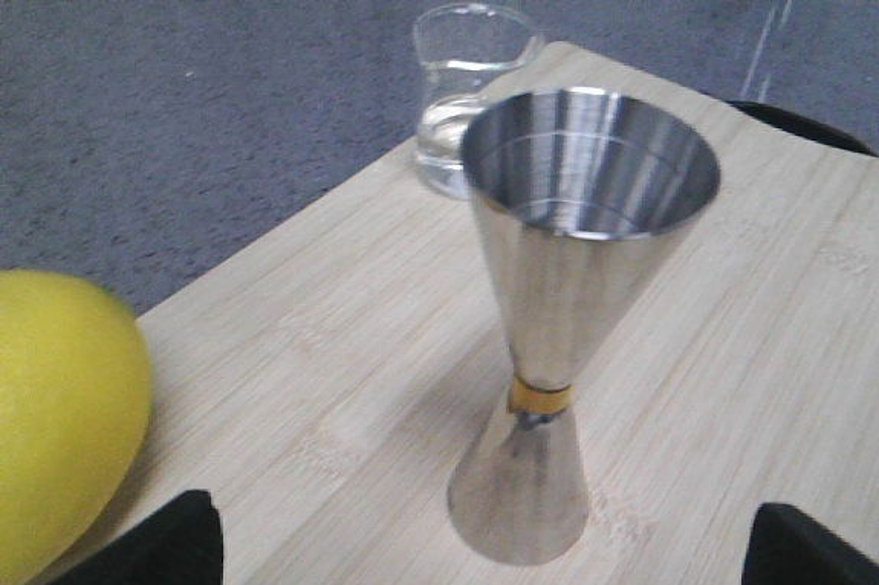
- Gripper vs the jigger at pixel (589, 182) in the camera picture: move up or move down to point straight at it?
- It's up.
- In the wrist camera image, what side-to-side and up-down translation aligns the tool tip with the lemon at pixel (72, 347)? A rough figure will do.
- Move 0.10m left and 0.01m up.
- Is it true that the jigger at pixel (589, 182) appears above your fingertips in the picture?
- Yes.
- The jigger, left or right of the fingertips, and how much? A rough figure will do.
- Roughly 0.02m right for the jigger.
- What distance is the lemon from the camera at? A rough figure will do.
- It's roughly 0.18m from the lens.
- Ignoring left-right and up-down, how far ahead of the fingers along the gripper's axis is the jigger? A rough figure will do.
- 0.07m along the approach axis.
